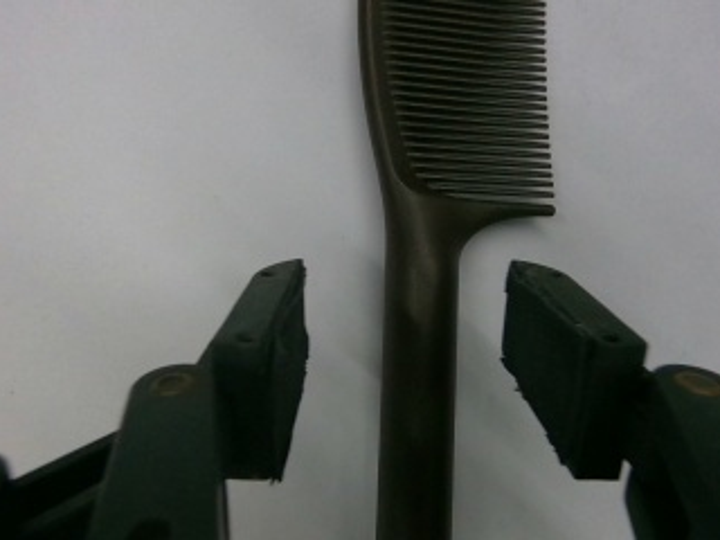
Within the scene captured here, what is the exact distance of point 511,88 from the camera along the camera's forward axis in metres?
0.132

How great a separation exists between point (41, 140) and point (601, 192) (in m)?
0.152

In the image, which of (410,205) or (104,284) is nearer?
(410,205)

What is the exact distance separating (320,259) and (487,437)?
6.7cm

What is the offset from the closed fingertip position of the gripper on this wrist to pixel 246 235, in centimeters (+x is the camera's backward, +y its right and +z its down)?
(-1.8, -4.0, -1.6)

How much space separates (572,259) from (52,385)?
0.470ft

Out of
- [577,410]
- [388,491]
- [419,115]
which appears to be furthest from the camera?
[419,115]

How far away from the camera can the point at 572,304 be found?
0.256 ft

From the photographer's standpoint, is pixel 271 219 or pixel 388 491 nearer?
pixel 388 491

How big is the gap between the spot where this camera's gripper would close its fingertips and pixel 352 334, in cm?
2.6

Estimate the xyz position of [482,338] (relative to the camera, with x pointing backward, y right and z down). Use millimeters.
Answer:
(-134, 34, 19)

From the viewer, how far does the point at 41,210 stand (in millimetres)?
128

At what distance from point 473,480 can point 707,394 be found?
0.276ft

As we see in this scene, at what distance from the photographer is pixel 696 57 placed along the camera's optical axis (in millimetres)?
138

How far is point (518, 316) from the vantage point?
0.089m

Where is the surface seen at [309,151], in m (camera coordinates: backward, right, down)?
(-0.132, -0.014, -0.032)

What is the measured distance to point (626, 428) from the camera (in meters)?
0.069

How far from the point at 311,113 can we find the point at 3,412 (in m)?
0.112

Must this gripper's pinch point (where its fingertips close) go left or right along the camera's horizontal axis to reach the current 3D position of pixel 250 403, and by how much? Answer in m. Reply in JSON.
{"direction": "left", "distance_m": 0.026}

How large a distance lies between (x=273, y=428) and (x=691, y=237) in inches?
5.12

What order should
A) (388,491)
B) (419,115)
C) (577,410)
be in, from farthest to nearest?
(419,115) > (388,491) > (577,410)

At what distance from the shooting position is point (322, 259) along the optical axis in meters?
0.132

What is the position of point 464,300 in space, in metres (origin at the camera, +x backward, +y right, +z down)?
(-0.133, 0.029, 0.008)

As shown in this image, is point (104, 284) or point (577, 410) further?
point (104, 284)

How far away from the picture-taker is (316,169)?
0.132 meters

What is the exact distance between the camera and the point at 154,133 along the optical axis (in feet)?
0.425

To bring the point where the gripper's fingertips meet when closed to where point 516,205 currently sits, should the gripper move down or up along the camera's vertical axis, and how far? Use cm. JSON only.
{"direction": "up", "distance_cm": 2.3}
